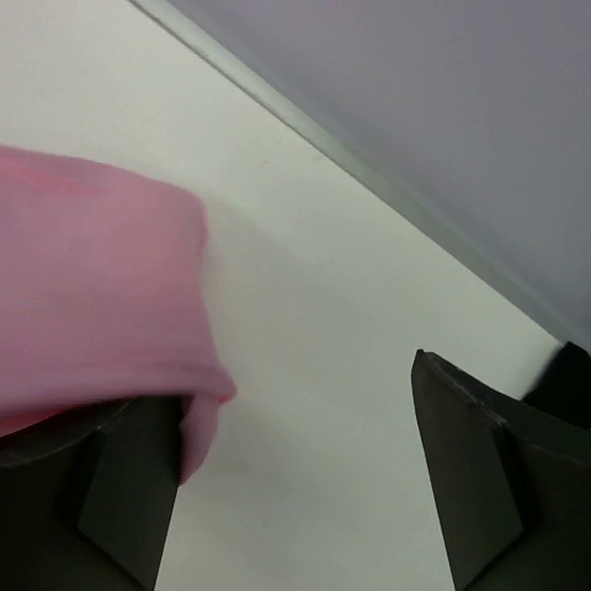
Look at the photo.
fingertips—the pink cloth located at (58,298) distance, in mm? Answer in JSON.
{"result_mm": 237}

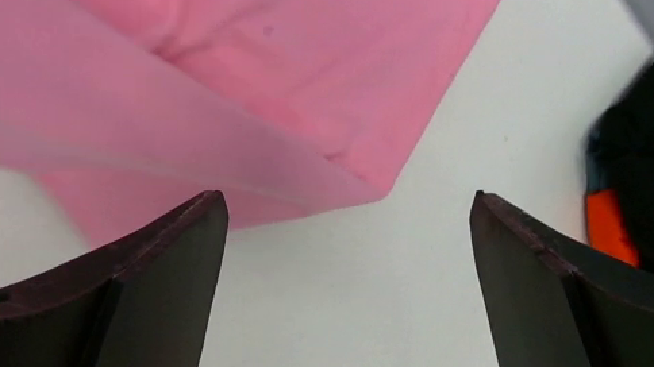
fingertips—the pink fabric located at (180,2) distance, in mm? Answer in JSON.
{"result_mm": 202}

